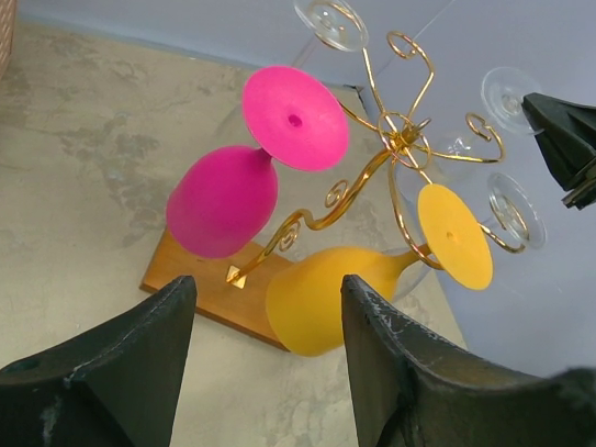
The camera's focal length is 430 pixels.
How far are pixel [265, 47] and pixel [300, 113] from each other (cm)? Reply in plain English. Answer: About 59.7 cm apart.
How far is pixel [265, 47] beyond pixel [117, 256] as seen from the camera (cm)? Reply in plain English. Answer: Roughly 30.2 cm.
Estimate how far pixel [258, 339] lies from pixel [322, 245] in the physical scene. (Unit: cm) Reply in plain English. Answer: My estimate is 20.3 cm.
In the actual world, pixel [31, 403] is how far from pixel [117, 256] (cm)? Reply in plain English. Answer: Around 47.6 cm, point to point.
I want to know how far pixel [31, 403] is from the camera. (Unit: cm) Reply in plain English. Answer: 5.3 cm or so.
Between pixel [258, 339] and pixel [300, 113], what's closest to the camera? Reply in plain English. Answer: Going with pixel [300, 113].
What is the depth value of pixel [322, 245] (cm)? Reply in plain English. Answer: It's roughly 69.5 cm from the lens.
